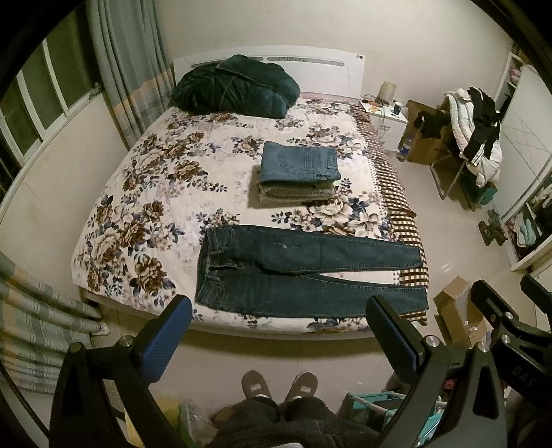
Q1. Along the viewing direction, how far away is the dark green quilt seen at (234, 86)? A rough figure will do. Write numbers in words.
A1. one hundred nineteen centimetres

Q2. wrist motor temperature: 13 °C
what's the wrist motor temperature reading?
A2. 13 °c

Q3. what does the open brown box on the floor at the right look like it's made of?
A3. it looks like it's made of cardboard.

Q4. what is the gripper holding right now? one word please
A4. nothing

Q5. how far away is the floral bed seen at (144, 214) from the camera in this shot
A rough figure will do. Write numbers in words.
A5. eighty-six centimetres

Q6. what is distance between the spot at (230, 275) and the dark green quilt seen at (234, 86)
A rough figure will do. Write numbers in words.
A6. one hundred twenty-seven centimetres

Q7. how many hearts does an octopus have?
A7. an octopus has three hearts.

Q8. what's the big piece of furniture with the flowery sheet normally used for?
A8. sleeping or resting

